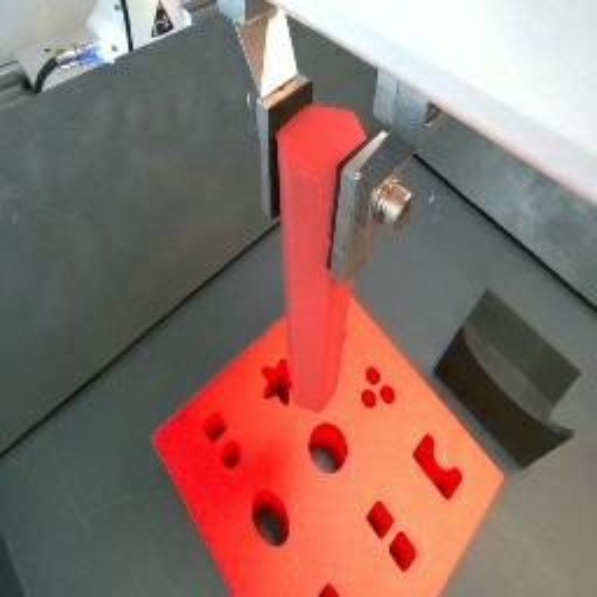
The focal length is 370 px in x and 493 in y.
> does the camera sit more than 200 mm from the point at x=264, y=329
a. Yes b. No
a
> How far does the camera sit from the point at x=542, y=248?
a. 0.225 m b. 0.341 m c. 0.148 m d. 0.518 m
d
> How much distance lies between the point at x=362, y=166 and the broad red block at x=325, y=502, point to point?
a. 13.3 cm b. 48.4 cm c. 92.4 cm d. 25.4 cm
d
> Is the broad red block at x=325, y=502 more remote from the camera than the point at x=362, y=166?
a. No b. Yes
b
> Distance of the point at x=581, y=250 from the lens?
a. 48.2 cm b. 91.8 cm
a
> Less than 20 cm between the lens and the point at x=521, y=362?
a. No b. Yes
a
